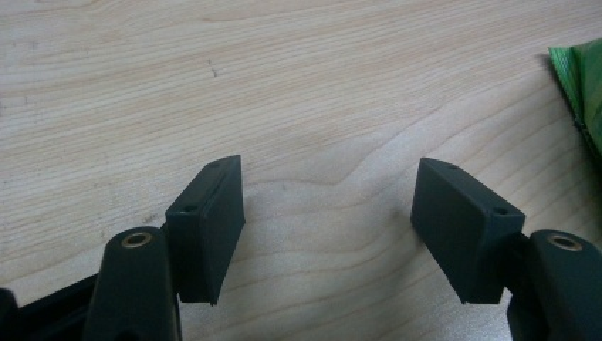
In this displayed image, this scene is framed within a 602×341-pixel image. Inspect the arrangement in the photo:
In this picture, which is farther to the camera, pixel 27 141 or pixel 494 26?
pixel 494 26

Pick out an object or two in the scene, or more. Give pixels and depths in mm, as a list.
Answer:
- green wrapper [584, 88]: 126 mm

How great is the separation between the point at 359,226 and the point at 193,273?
0.058m

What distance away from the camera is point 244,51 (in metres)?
0.145

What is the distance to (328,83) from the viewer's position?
0.136 metres

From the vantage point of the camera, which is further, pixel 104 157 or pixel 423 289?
pixel 104 157

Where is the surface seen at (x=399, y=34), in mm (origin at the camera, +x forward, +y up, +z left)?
(152, 67, -49)

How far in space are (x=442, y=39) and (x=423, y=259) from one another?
0.111 m

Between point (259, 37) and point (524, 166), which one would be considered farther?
point (259, 37)

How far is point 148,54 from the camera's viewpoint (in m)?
0.144

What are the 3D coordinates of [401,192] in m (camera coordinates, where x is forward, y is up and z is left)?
(0.111, -0.008, -0.036)

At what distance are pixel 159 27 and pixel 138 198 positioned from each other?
93 millimetres

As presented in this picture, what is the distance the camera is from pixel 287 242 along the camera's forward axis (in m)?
0.102

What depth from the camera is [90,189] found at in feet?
0.364

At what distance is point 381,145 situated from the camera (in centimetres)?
12.1

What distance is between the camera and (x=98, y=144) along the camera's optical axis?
0.394 feet

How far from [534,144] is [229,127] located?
0.400 ft

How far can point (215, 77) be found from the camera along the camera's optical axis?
0.137 metres
